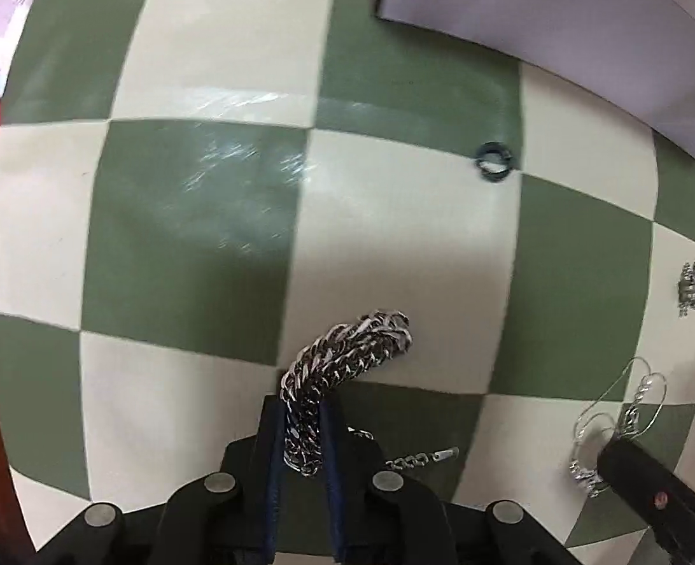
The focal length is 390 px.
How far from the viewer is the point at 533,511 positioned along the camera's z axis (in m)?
0.136

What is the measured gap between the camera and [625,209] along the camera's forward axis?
5.17 inches

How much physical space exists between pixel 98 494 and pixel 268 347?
4.08 inches

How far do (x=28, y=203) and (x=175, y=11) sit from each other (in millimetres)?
96

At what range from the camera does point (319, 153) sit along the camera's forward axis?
0.399 ft

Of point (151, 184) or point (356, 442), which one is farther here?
point (151, 184)

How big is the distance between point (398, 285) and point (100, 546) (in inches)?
4.27

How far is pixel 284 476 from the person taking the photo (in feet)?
0.415

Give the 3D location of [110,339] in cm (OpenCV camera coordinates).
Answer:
(-8.4, 2.0, 11.9)

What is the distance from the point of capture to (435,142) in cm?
12.4

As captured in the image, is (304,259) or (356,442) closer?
(356,442)

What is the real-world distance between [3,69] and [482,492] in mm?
284

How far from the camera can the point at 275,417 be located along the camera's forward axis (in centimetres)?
9.9

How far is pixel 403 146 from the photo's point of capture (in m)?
0.123

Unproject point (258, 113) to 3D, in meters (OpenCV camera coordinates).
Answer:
(-0.028, -0.057, 0.119)

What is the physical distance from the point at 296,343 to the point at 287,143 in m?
0.066

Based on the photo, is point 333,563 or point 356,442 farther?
point 333,563

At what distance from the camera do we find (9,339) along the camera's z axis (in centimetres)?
11.5

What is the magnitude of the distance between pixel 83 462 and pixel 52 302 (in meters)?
0.068

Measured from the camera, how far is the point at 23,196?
11.3 centimetres

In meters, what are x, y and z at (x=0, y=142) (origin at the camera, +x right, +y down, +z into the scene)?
(-0.146, -0.065, 0.110)
